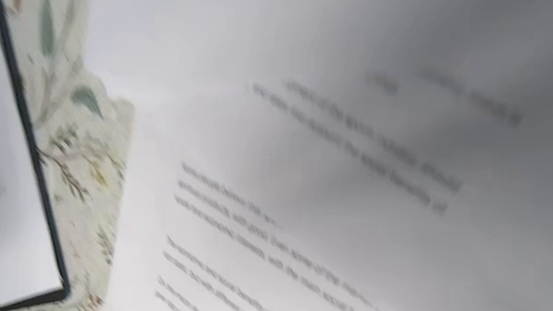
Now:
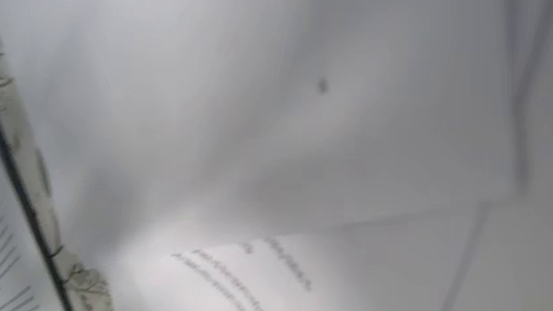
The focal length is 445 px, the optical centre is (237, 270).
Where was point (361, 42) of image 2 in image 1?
out of view
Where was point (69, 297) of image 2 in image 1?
[45, 170]
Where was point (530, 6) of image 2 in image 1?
out of view
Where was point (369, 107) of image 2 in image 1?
out of view
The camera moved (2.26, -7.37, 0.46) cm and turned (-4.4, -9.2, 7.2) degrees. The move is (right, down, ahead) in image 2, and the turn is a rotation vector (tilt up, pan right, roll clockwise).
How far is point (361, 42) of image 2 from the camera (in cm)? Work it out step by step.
Match in image 1: out of view, so can't triangulate
Depth by eye ≈ 8.6 cm
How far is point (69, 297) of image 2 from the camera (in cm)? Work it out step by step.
Match in image 1: (45, 170)
Lens distortion: small, but non-square pixels can throw off triangulation
Depth by eye ≈ 25.4 cm
